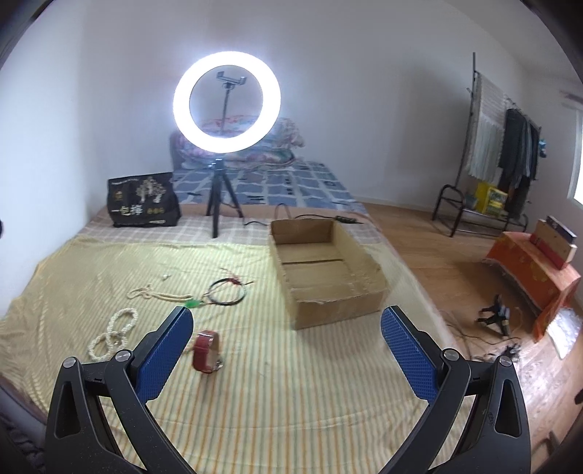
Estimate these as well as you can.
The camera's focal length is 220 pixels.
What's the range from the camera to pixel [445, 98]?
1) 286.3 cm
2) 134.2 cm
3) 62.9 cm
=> 2
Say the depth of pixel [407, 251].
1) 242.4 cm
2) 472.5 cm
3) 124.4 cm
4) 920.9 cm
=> 3
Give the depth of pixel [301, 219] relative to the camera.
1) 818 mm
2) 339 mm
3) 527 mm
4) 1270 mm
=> 3
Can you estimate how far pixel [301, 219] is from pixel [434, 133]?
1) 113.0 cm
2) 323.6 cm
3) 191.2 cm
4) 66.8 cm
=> 3
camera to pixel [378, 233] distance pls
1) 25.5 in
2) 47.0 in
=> 1
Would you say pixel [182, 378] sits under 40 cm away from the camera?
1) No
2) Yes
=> 2
